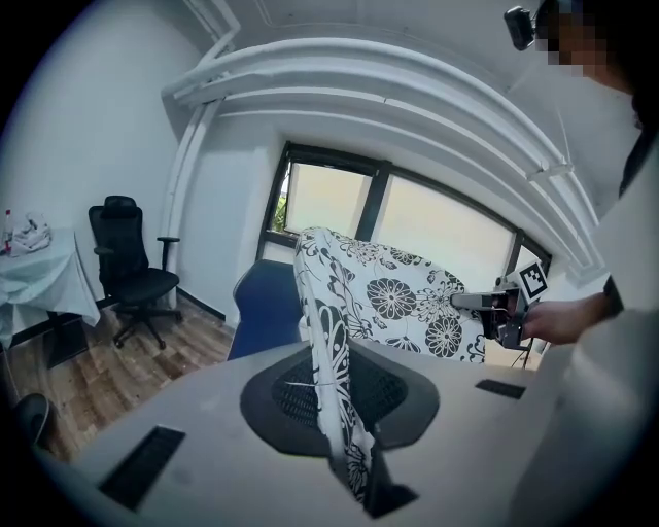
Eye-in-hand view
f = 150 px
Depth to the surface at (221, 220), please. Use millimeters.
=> It's 1101 mm away.
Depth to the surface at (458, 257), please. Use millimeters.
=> It's 1224 mm away.
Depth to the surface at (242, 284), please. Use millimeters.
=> It's 771 mm away.
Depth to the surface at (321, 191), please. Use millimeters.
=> It's 1423 mm away.
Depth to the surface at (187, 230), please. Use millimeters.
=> It's 1165 mm away.
